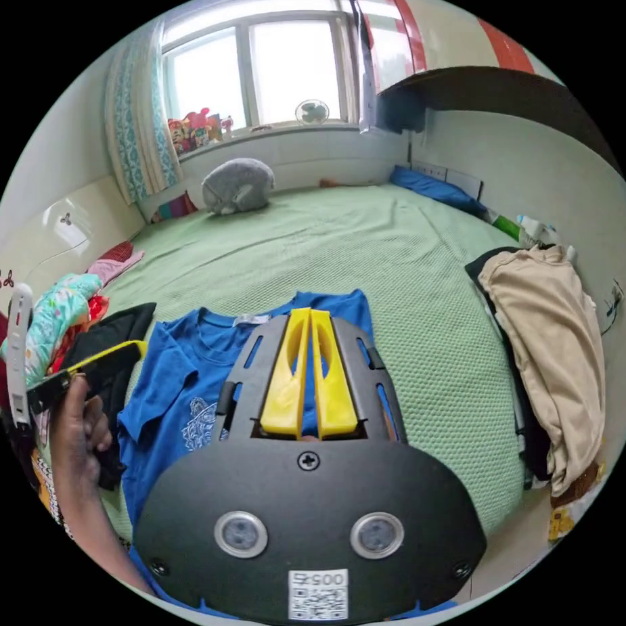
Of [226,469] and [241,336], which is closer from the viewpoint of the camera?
[226,469]

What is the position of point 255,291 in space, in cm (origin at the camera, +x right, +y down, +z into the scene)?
(-11.2, -4.2, 35.5)

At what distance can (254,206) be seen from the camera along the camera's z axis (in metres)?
0.864

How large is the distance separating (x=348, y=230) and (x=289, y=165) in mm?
965

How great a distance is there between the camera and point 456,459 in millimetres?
127

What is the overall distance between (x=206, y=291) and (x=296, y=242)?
26.6cm

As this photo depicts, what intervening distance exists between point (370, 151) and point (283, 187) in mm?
685

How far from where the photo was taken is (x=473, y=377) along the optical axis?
0.184 m

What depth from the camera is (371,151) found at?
3.365 feet

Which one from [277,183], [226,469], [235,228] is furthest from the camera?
[277,183]

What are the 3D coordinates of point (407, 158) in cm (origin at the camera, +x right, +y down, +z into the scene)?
(71.5, -119.1, 105.6)

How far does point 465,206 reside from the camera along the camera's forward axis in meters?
0.650

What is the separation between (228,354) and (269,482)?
0.830 feet

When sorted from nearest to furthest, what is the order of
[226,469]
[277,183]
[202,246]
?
[226,469] → [202,246] → [277,183]

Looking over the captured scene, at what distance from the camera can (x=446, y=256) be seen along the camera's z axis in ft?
1.218

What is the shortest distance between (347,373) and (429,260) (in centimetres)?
40.6

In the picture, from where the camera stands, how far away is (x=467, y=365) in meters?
0.197

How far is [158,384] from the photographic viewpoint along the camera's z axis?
8.78 inches

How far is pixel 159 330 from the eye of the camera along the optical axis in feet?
0.923

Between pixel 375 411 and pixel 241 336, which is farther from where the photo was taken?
pixel 241 336

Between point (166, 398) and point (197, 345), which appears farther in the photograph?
point (197, 345)

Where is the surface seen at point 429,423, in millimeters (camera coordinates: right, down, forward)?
(130, 123, 164)
